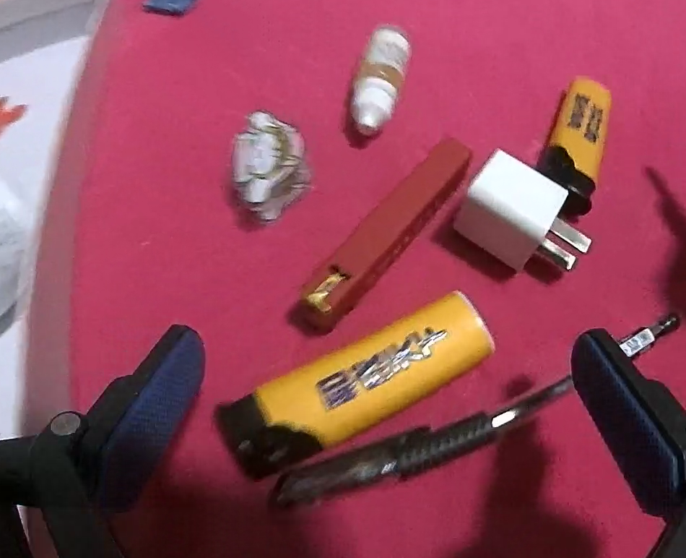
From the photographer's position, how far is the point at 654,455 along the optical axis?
64mm

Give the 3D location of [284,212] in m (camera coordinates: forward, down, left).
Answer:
(0.155, -0.023, 0.021)

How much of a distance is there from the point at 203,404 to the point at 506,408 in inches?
3.48

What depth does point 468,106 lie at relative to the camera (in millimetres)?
180

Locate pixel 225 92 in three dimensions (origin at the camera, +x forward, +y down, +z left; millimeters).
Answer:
(181, -81, 54)

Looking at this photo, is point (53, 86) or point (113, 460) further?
point (53, 86)

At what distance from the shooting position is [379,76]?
16.1 cm

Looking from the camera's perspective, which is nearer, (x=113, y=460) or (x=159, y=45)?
(x=113, y=460)

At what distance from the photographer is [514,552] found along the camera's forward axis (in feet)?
0.346

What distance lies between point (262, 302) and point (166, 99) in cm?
11.0

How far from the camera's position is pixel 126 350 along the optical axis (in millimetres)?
131

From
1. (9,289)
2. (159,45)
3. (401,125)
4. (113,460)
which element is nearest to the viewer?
(113,460)

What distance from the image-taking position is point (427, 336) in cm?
12.2

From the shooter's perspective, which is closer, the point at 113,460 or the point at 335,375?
the point at 113,460

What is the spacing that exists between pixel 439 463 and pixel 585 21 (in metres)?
0.273

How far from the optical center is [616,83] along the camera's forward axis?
19.3cm

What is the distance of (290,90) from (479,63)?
9.5cm

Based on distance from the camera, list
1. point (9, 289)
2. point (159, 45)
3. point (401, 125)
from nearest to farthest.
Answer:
point (9, 289)
point (401, 125)
point (159, 45)

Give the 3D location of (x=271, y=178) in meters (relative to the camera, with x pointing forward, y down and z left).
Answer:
(0.143, -0.033, 0.024)

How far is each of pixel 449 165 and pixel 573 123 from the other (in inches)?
2.65

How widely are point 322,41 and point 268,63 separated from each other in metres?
0.031

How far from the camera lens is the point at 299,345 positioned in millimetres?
134

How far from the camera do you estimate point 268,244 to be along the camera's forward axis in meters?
0.149
